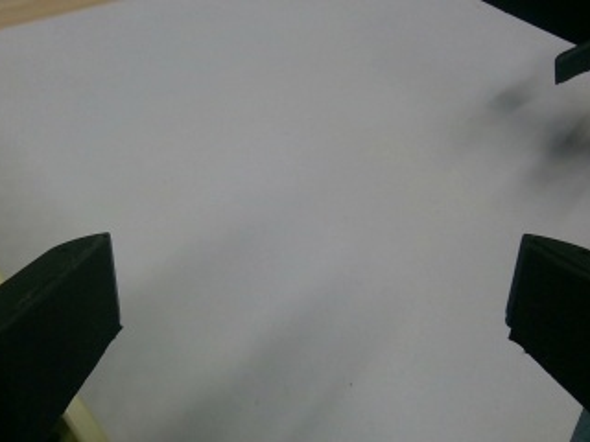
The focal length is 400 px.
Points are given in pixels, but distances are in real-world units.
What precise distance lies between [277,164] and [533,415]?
0.743ft

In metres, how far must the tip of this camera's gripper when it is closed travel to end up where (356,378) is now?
0.138

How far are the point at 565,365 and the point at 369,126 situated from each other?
0.302 meters

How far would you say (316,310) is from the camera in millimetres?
242

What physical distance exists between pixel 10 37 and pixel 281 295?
331mm

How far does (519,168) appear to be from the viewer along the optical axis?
361 mm

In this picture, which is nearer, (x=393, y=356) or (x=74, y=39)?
(x=393, y=356)

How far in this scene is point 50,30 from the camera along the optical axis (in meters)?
0.353

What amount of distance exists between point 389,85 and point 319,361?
0.946 ft

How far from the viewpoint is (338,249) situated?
272mm

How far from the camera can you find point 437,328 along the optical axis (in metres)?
0.251

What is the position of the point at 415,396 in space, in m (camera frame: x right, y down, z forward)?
(0.066, 0.097, 0.222)

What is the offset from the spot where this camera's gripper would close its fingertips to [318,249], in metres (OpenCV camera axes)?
(0.011, 0.012, 0.155)

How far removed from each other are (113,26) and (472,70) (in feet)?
1.233

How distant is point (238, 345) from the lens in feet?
0.723

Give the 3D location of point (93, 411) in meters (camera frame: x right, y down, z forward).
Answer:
(-0.098, 0.092, 0.188)

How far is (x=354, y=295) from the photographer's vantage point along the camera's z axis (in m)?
0.254

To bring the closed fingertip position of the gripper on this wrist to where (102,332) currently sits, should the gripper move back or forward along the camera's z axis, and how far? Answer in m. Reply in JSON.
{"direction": "back", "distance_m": 0.034}

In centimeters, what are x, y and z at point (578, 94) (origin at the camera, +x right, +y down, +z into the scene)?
(31.1, -13.9, 45.2)

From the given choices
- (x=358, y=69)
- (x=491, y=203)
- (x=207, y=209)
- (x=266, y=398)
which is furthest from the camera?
(x=358, y=69)

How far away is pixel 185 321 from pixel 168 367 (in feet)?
0.087

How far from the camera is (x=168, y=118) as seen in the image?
0.315 m

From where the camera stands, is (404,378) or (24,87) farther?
(24,87)

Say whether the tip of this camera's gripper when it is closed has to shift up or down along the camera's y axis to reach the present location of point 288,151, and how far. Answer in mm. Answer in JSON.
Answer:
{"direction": "up", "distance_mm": 63}

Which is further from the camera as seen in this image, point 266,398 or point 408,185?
point 408,185

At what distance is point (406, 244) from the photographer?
286 mm

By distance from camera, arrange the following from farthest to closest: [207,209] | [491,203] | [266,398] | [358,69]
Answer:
[358,69] → [491,203] → [207,209] → [266,398]
